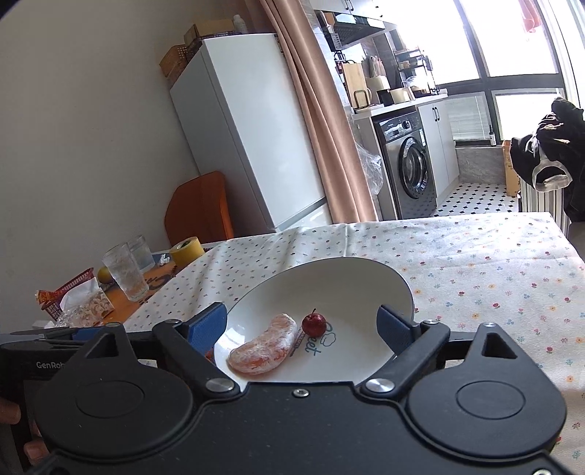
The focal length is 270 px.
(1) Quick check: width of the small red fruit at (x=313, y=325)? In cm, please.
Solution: 2.5cm
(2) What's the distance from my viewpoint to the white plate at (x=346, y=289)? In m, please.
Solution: 0.313m
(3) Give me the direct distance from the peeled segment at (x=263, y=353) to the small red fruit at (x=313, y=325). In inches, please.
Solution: 2.4in
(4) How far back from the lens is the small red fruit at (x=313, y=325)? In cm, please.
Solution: 26.9cm
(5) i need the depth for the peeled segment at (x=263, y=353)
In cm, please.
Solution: 23.9cm
